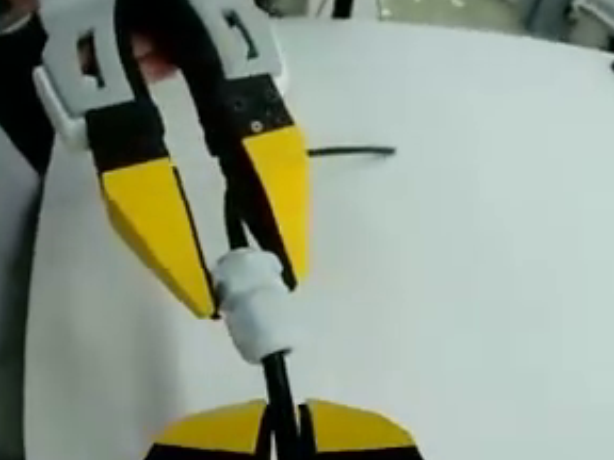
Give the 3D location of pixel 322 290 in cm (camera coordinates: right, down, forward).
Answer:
(1.0, 3.8, 27.8)

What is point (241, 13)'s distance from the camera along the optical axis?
153 mm

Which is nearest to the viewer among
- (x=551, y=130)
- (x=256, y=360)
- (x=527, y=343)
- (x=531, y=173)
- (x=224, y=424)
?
(x=224, y=424)

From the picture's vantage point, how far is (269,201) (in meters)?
0.133

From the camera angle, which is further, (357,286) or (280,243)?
(357,286)

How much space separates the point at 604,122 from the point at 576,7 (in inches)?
106.69

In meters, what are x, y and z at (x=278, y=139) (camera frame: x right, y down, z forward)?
(-0.009, -0.028, 0.140)

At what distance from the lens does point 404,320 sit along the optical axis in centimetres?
27.1

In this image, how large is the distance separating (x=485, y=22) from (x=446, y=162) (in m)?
3.336

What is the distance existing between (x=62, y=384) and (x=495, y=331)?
0.260 m

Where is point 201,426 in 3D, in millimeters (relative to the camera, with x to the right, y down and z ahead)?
(-22, 43, 88)

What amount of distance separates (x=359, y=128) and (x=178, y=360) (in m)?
0.266

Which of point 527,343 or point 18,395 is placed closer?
point 18,395

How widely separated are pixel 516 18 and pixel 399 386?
13.049 feet

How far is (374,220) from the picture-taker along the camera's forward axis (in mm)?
327

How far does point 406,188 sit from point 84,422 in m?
0.283

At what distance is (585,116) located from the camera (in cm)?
52.2

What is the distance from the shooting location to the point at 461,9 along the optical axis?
317.2 centimetres

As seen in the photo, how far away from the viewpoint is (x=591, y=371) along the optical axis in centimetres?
25.7

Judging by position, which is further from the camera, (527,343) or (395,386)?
(527,343)

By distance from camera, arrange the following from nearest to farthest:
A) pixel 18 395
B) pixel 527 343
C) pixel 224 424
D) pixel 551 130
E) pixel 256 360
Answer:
pixel 224 424 < pixel 256 360 < pixel 18 395 < pixel 527 343 < pixel 551 130

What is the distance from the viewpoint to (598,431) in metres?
0.226

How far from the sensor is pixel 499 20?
10.456 feet
